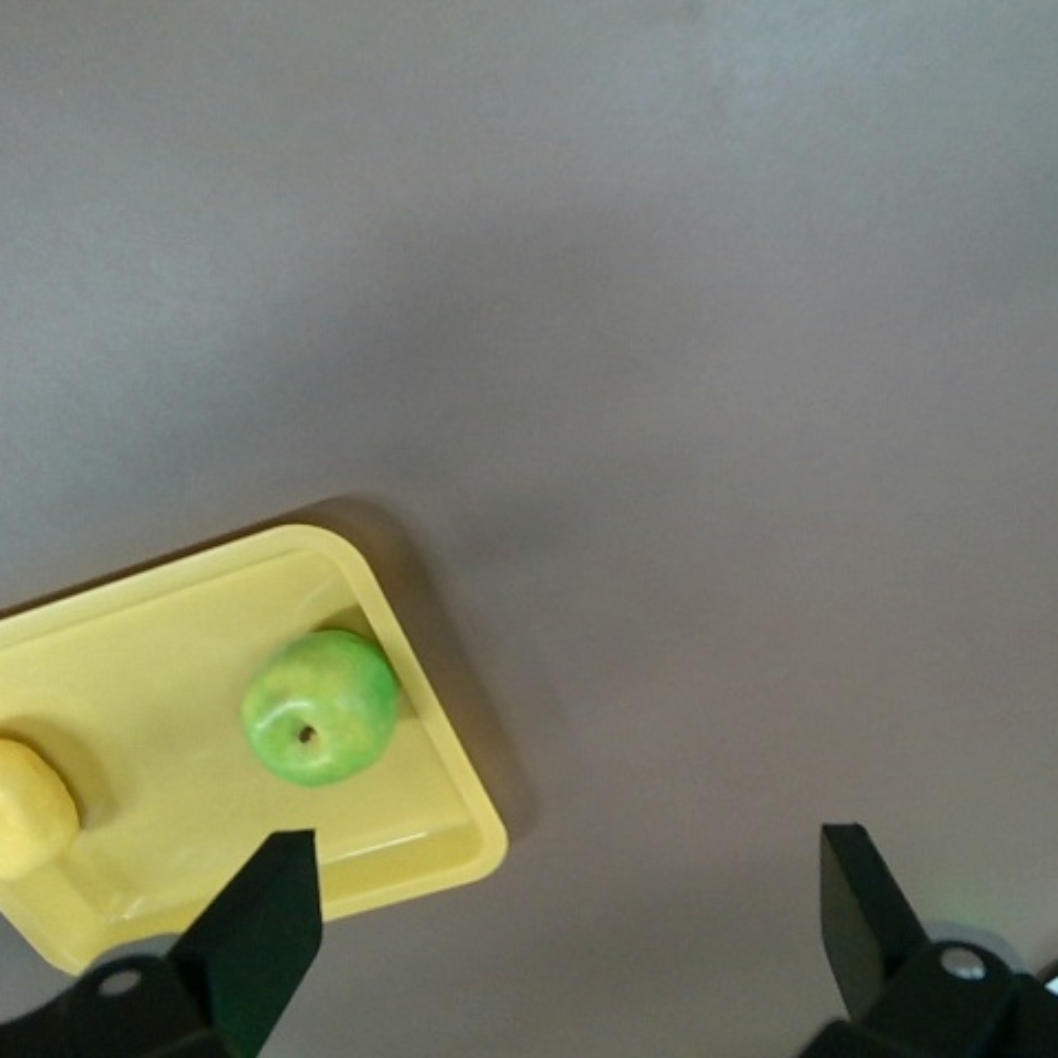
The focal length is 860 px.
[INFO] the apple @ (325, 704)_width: 82 mm
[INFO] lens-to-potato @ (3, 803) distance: 489 mm
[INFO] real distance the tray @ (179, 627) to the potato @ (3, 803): 143 mm
